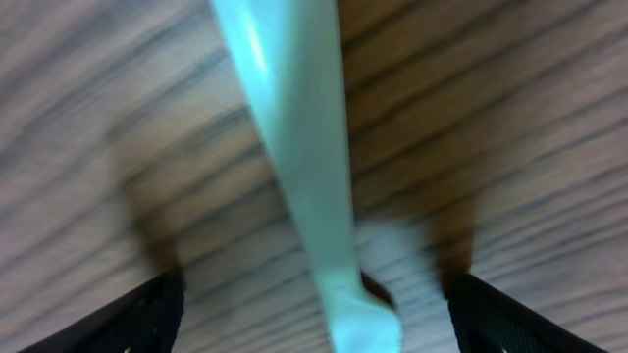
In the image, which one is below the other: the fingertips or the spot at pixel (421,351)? the spot at pixel (421,351)
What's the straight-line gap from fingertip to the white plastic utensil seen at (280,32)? 71 mm
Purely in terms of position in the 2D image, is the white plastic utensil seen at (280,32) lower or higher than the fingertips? higher
